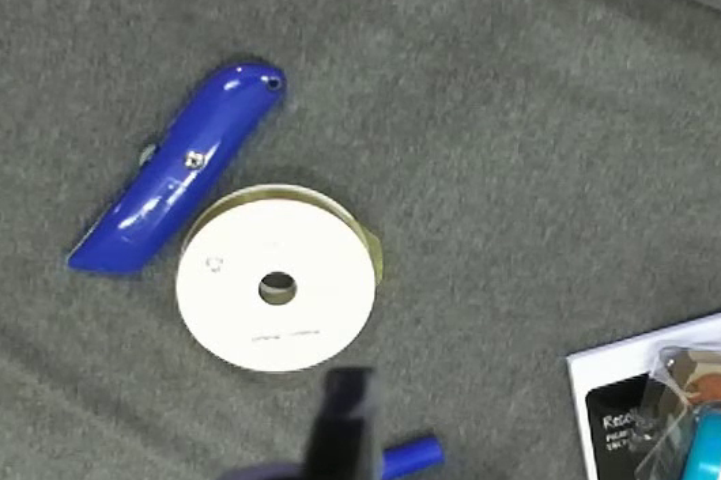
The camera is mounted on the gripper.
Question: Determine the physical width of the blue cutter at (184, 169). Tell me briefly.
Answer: 3.3 centimetres or so.

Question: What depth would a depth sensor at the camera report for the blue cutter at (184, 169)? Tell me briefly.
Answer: Approximately 48.5 centimetres.

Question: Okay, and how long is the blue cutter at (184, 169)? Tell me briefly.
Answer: Best guess, 13.6 centimetres.

